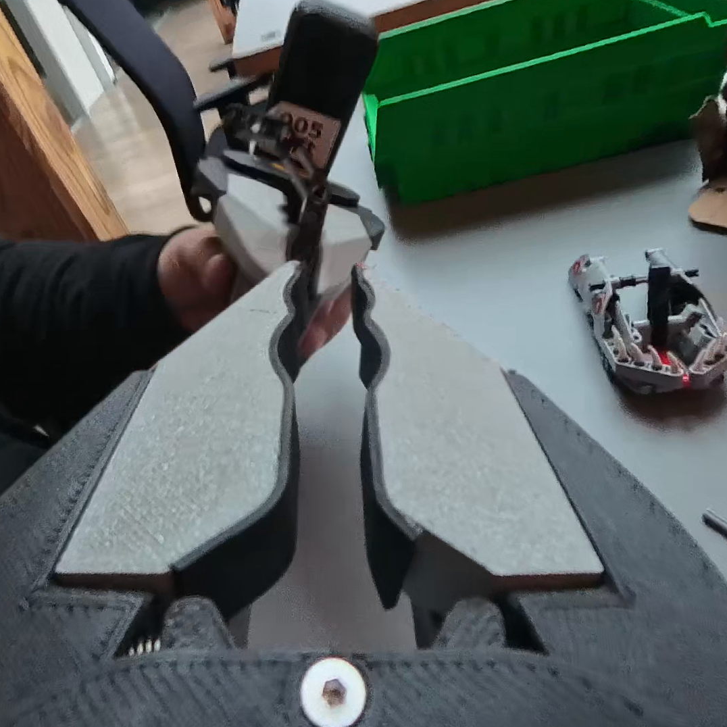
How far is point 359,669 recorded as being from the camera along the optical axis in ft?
0.179

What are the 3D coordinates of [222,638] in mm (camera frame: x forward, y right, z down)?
(59, -15, 29)

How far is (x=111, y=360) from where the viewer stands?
363 mm

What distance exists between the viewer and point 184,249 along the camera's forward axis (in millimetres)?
295

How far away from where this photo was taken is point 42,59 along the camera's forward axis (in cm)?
383.3

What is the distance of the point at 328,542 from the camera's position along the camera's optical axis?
284 millimetres

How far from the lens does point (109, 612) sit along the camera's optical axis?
0.199ft

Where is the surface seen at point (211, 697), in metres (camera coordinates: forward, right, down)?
(0.051, -0.014, 0.030)

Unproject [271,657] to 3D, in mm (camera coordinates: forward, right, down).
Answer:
(55, -9, 28)

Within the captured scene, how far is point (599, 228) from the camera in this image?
1.362 ft

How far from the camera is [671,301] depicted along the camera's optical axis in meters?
0.320

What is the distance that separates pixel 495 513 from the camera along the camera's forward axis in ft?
0.244
